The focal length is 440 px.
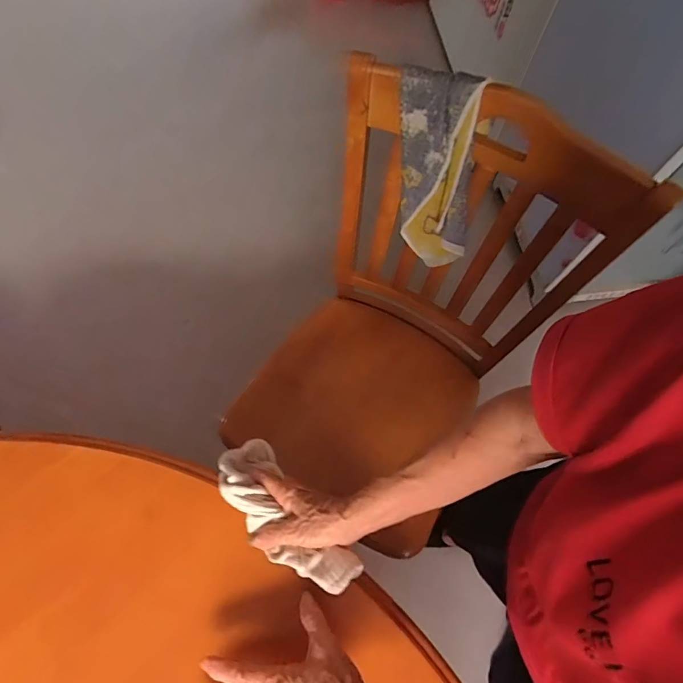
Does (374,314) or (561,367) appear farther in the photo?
(374,314)

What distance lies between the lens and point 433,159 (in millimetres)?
583

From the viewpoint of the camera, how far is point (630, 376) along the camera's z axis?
0.789ft

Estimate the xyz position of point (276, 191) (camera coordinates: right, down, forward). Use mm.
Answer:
(-232, -538, 1560)

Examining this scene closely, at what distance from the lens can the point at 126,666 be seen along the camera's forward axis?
0.427 m

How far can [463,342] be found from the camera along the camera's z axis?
86.1 centimetres

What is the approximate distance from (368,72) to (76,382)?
5.119ft

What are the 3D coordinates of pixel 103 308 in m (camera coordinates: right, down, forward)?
(-0.882, -0.121, 1.613)

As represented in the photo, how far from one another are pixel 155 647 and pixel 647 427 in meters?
0.481

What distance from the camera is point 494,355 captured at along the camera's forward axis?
0.818 m

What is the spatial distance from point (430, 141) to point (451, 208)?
9.9 cm

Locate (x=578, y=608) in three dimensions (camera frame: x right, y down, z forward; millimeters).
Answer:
(152, 171, 279)

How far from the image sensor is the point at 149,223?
5.214ft

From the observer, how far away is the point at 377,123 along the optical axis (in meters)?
0.582

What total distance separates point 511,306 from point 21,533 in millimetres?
727

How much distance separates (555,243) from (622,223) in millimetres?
98

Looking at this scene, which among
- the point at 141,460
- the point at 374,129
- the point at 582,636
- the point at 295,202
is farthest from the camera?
the point at 295,202

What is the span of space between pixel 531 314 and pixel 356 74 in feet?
1.393

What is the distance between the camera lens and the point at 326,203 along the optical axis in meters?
1.586

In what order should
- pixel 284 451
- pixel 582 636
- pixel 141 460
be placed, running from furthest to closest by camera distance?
1. pixel 284 451
2. pixel 141 460
3. pixel 582 636

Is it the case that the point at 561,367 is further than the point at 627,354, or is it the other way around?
the point at 561,367

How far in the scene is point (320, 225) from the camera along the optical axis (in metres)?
1.623

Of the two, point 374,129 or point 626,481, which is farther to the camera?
point 374,129
